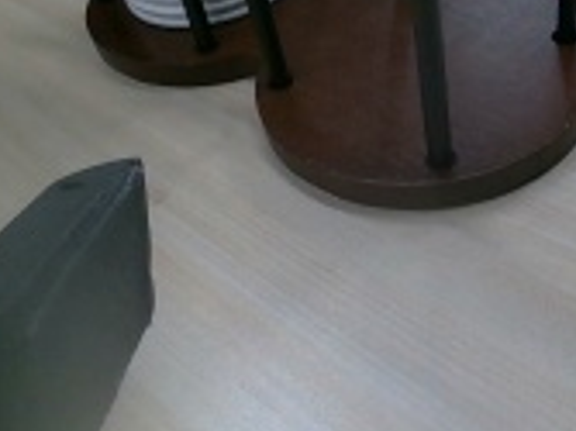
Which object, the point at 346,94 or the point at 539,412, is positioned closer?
the point at 539,412

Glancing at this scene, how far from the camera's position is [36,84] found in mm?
288

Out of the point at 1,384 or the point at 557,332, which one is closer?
the point at 1,384

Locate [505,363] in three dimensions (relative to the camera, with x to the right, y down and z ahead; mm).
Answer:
(49, 34, 169)

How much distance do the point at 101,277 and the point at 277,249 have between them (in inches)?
4.83

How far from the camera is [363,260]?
0.647ft

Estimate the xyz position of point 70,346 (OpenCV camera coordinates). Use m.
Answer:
(-0.021, 0.013, 0.078)

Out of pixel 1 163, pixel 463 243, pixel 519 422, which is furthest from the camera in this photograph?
pixel 1 163

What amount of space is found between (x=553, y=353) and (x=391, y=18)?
129 millimetres

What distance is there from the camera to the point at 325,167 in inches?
8.21

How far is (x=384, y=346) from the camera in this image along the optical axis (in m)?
0.179

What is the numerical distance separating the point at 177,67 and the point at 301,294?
105 mm

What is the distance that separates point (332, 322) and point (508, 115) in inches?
3.02

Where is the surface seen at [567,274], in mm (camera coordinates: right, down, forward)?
(69, 14, 180)

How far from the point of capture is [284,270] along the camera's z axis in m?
0.201

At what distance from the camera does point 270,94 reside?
9.27 inches

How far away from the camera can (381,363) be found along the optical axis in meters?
0.176

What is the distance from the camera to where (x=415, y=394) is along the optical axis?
0.169m

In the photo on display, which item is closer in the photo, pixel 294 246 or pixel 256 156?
pixel 294 246

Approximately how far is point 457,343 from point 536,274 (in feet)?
0.090

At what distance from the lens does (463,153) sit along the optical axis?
200 millimetres

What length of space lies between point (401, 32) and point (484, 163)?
0.222ft

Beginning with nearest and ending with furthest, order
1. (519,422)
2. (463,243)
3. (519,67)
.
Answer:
(519,422) < (463,243) < (519,67)
